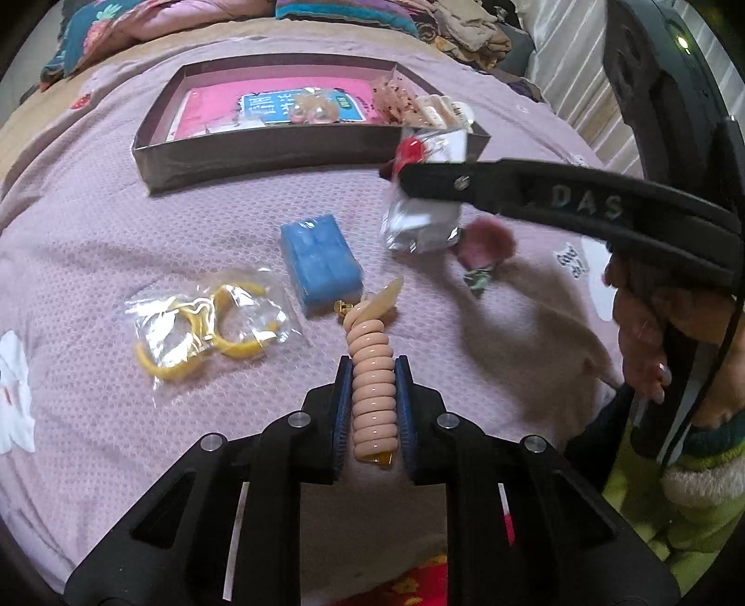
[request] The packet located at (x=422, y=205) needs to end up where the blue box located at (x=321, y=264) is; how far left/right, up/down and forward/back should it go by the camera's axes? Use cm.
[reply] Left: 4.8 cm, then down: 3.0 cm, then back: 0.5 cm.
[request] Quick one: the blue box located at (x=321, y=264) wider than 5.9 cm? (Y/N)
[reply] N.
